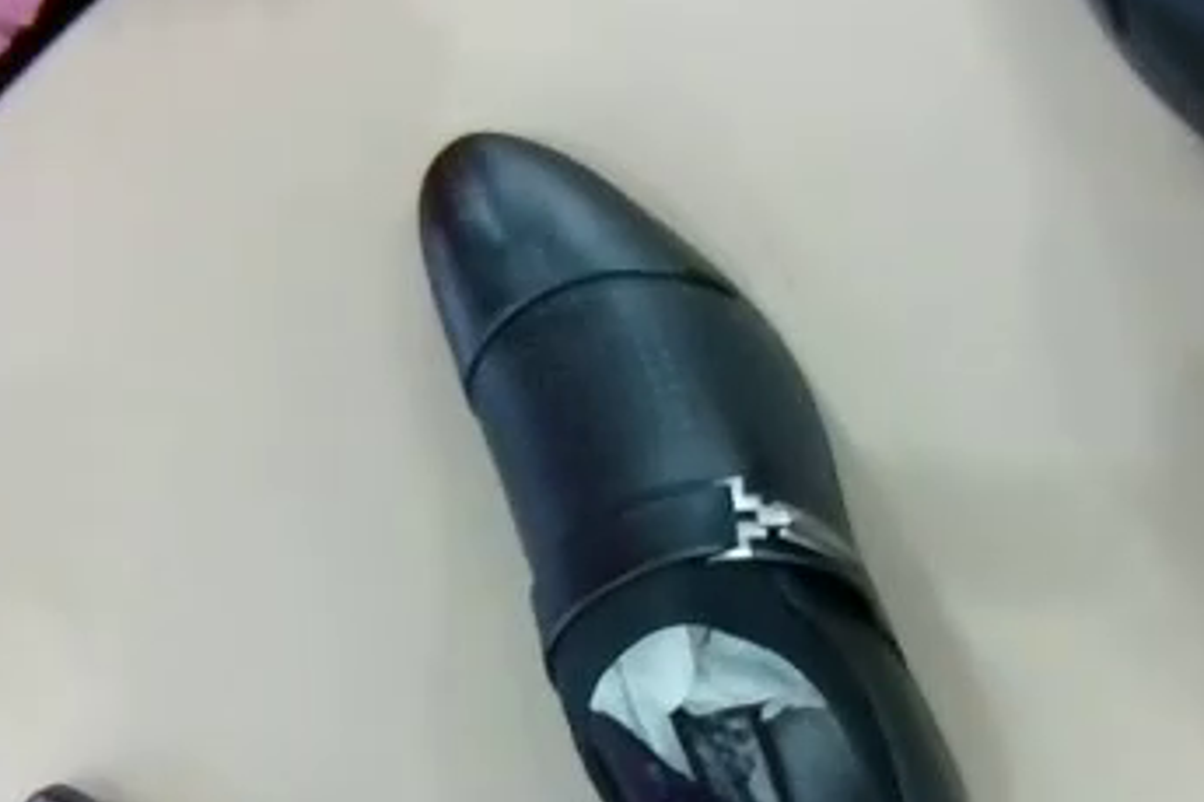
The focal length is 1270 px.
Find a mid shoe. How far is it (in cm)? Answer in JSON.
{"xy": [687, 576], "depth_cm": 30.2}
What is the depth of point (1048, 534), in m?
0.362
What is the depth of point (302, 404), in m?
0.427
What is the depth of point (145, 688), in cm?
45.9
